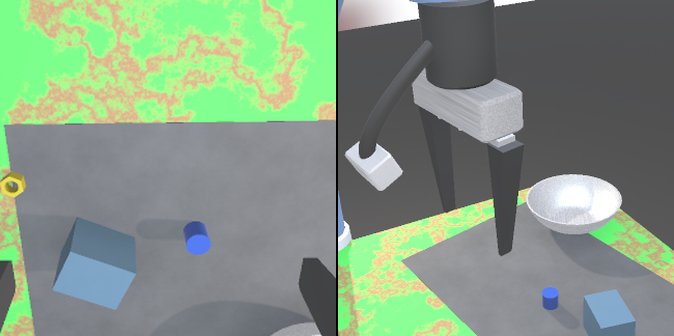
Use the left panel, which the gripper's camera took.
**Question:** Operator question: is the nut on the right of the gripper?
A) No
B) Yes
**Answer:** A) No

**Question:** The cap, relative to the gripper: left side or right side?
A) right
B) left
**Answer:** A) right

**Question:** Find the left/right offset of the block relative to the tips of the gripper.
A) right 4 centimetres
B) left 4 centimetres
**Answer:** B) left 4 centimetres

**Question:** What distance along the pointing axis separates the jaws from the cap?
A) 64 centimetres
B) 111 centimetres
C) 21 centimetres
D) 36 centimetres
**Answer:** C) 21 centimetres

